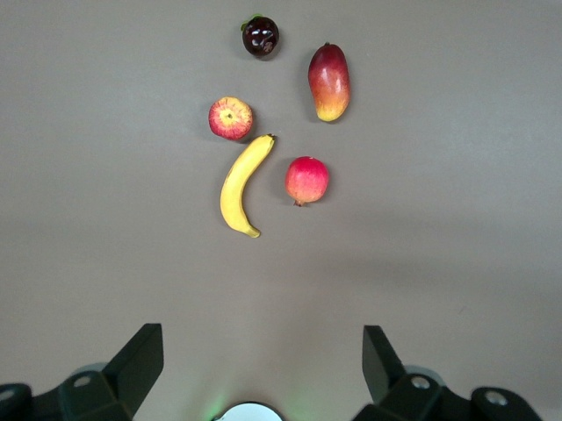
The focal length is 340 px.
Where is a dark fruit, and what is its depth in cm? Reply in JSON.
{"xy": [260, 32], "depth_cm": 55.0}
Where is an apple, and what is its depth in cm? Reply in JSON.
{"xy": [231, 118], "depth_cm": 56.0}
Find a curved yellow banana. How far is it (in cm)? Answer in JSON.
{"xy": [256, 151], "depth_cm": 59.4}
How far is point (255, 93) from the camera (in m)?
0.613
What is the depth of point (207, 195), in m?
0.649
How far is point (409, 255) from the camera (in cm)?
64.9
